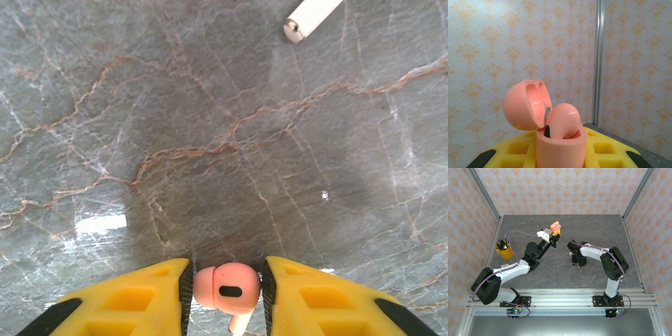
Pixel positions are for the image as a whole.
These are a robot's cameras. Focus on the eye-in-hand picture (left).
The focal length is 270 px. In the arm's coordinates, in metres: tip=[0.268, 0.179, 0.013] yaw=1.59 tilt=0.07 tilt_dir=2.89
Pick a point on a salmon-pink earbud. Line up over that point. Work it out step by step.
Salmon-pink earbud: pixel (227, 285)
Spot straight below the gripper: (228, 268)
Offset right in the image ≈ 0.000 m
Offset up in the image ≈ 0.001 m
Image right, in the arm's axes = (cos(yaw), sin(yaw)) = (cos(1.59), sin(1.59)) = (-0.019, 1.000)
Image up, in the arm's axes = (-sin(yaw), cos(yaw)) = (-1.000, -0.019)
Move = offset right × image right + offset up × image up = 0.000 × (-0.019, 1.000) + 0.001 × (-1.000, -0.019) = (-0.001, 0.000) m
New position = tip + move = (0.268, 0.179) + (-0.001, 0.000) = (0.267, 0.179) m
Length of the move = √((-0.001)² + 0.000²) = 0.001 m
Lined up to begin with (within 0.02 m)? 0.001 < 0.02, so yes
